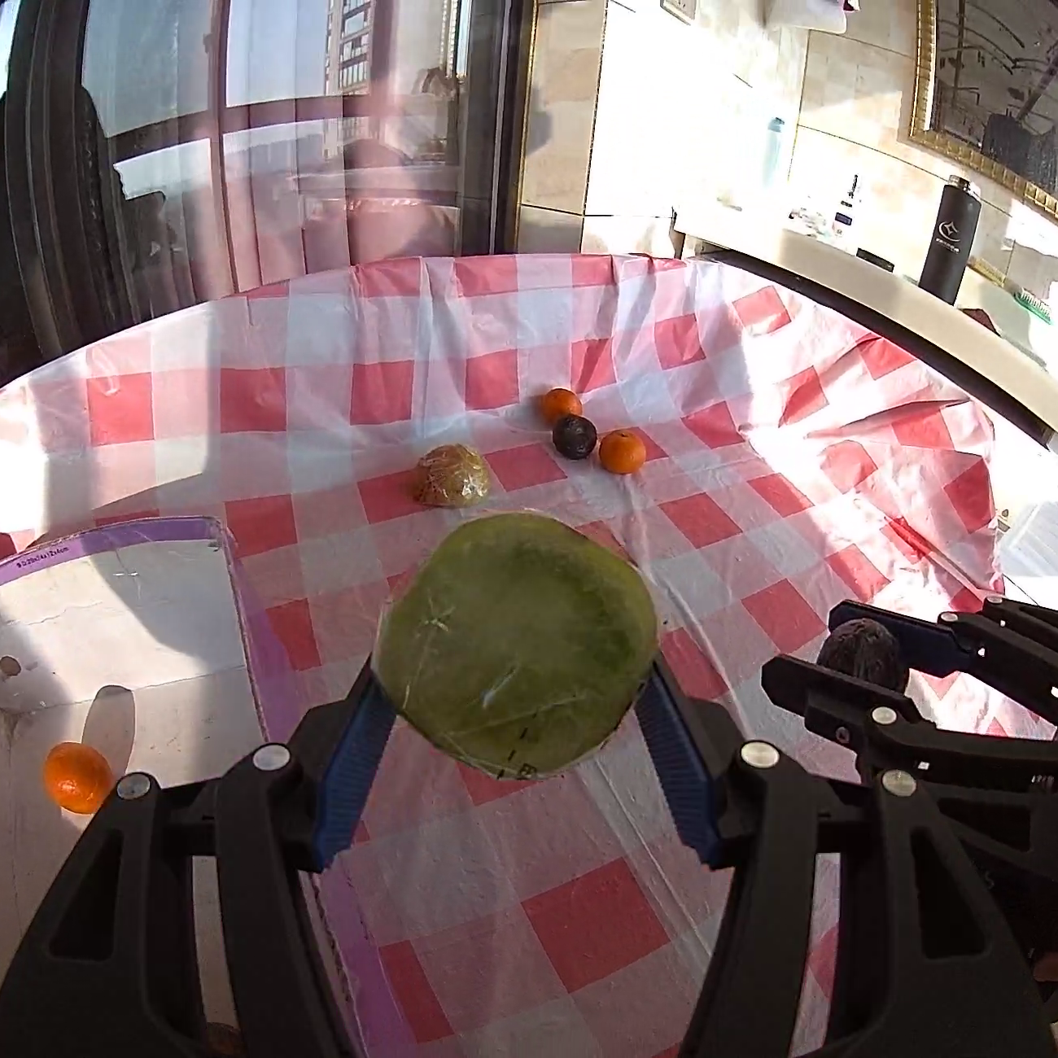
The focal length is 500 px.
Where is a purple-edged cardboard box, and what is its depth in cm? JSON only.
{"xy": [112, 651], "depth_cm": 22.2}
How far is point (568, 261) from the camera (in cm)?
41.6
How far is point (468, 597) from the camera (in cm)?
10.8
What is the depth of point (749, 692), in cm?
28.7
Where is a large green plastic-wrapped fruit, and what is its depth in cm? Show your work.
Pixel: (515, 642)
Edge pixels: (421, 565), (619, 724)
Apparent size = √((619 − 421)² + (724 − 565)²) = 254 px
True size ≈ 5.5 cm
Distance from the camera = focal length × true size / apparent size = 500 × 5.5 / 254 = 10.8 cm
